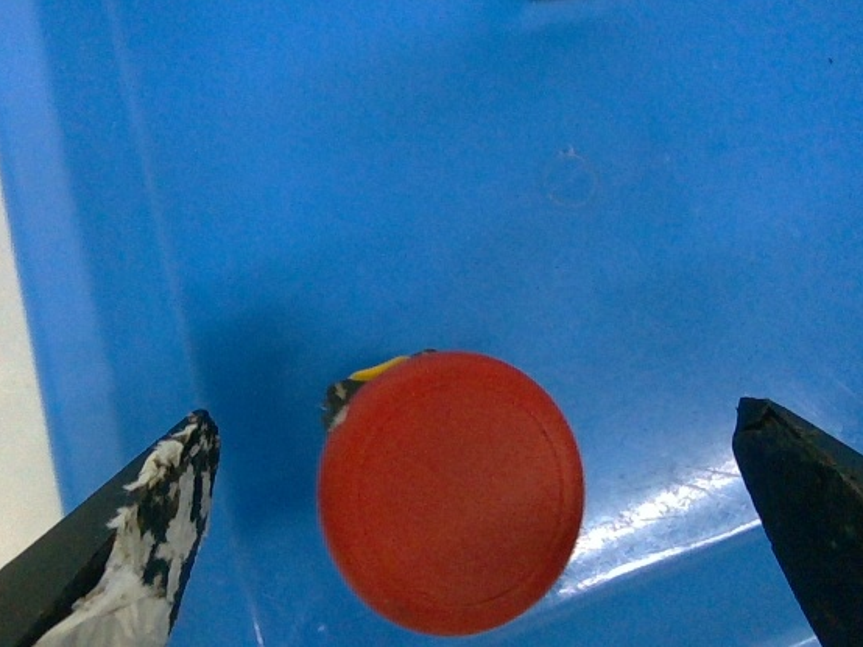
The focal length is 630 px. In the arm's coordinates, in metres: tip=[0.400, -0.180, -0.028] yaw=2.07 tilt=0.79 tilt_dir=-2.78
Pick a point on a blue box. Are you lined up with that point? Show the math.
Blue box: at (150, 133)
Going straight down, the gripper lands at: (482, 431)
Offset right in the picture: about -0.072 m
Offset up in the picture: about 0.078 m
Picture right, in the arm's axes = (cos(yaw), sin(yaw)) = (cos(2.07), sin(2.07)) = (-0.479, 0.878)
Picture up, in the arm's axes = (-sin(yaw), cos(yaw)) = (-0.878, -0.479)
Move = offset right * picture right + offset up * picture up = -0.072 * (-0.479, 0.878) + 0.078 * (-0.878, -0.479) = (-0.034, -0.101) m
New position = tip + move = (0.400, -0.180) + (-0.034, -0.101) = (0.366, -0.281) m
Distance to move = sqrt((-0.034)^2 + (-0.101)^2) = 0.107 m
Lined up (within 0.02 m)? 0.107 >= 0.02, so no
